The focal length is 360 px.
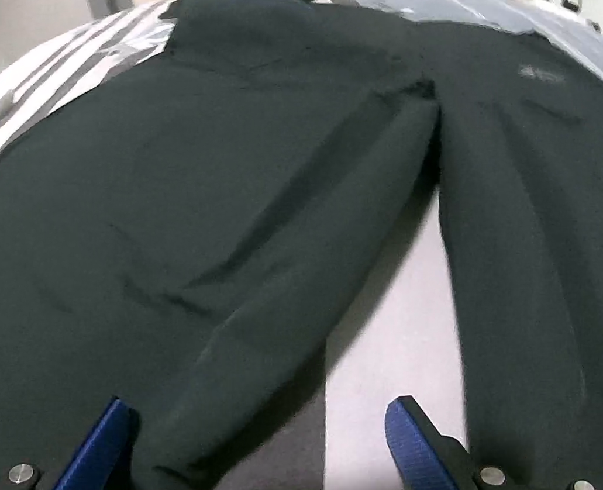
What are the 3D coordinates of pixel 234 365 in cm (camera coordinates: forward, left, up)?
(11.3, 2.2, -3.9)

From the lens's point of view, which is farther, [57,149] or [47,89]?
[47,89]

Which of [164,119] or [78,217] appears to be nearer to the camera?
[78,217]

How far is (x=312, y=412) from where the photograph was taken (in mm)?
119

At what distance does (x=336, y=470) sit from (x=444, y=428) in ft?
0.138

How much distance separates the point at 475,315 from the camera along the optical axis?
0.133 metres

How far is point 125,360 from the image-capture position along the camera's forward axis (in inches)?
4.87

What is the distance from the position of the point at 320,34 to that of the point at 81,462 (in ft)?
1.125

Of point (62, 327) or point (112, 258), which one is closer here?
point (62, 327)

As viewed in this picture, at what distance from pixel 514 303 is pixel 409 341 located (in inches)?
1.82

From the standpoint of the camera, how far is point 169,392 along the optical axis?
11.5 centimetres

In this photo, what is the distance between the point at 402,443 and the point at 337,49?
0.937 ft

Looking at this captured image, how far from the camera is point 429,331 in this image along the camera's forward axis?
0.138 meters

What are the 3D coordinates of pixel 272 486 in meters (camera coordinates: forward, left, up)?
(0.101, 0.008, -0.079)

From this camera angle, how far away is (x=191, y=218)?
0.556ft

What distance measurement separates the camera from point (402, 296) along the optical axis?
149mm

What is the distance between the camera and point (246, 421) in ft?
0.343

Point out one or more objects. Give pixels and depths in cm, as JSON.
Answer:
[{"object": "dark garment", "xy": [150, 223], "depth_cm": 17.1}, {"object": "striped bed", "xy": [395, 334], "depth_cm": 13.8}]
